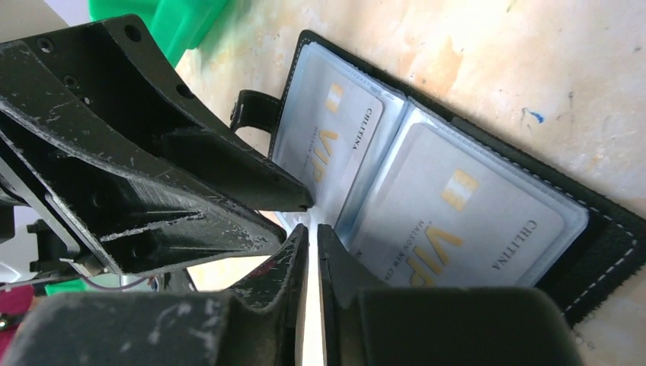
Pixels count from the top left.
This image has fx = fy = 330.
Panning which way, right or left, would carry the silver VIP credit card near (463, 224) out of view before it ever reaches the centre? left
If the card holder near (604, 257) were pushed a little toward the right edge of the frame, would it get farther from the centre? yes
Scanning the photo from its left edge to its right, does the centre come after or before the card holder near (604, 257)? before
